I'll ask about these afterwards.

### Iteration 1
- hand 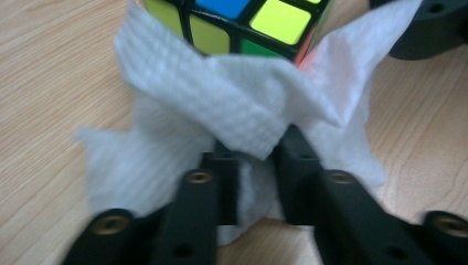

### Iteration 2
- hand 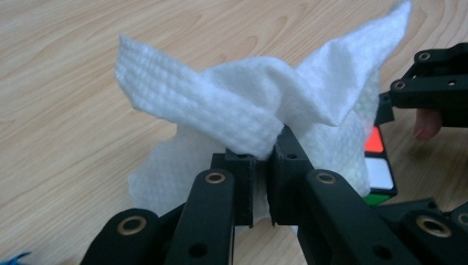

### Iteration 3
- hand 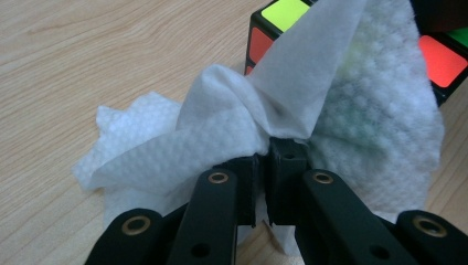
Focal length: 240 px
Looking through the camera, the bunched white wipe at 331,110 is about 6.0 cm away.
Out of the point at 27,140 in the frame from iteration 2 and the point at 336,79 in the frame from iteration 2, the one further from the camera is the point at 27,140 in the frame from iteration 2.
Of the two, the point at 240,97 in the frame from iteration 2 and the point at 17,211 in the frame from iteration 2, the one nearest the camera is the point at 240,97 in the frame from iteration 2.
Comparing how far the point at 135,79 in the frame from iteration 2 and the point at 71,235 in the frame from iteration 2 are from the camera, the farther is the point at 71,235 in the frame from iteration 2.
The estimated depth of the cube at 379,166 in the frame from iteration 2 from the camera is 9.5 cm.
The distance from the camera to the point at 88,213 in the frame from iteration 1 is 10.1 cm.
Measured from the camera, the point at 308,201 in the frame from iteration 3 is 5.7 cm away.
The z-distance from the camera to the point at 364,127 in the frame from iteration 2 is 9.9 cm.
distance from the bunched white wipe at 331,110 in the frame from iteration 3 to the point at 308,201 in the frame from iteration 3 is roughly 2.3 cm
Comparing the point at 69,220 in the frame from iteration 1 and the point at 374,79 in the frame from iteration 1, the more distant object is the point at 374,79 in the frame from iteration 1.
